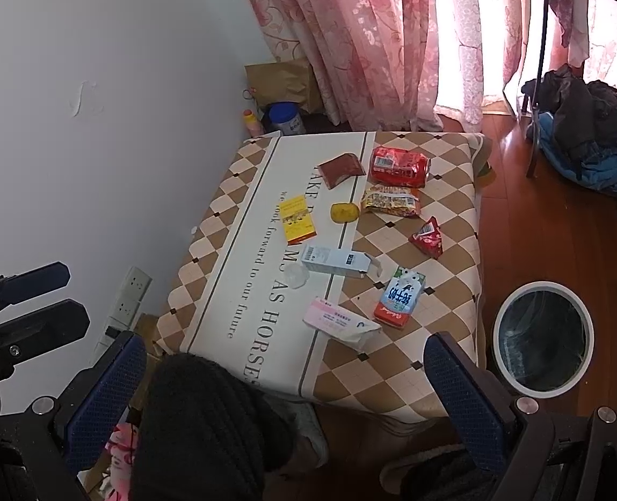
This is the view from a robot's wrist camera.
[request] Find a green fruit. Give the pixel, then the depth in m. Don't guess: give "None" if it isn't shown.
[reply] None
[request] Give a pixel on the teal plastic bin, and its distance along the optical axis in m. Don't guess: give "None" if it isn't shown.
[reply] None
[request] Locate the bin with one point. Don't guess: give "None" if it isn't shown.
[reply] (543, 286)
